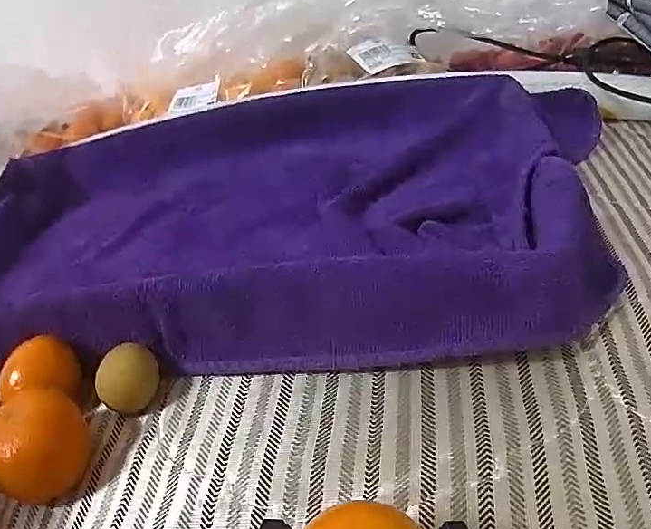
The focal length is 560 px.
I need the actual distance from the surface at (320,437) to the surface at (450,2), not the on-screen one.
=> 37.1 cm
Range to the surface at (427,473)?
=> 14.3 cm
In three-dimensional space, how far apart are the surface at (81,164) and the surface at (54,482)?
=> 29.6 cm
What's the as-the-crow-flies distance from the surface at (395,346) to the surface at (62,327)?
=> 12.8 cm
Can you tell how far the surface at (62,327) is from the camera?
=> 20.1 cm
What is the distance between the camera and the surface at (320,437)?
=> 16.2 cm
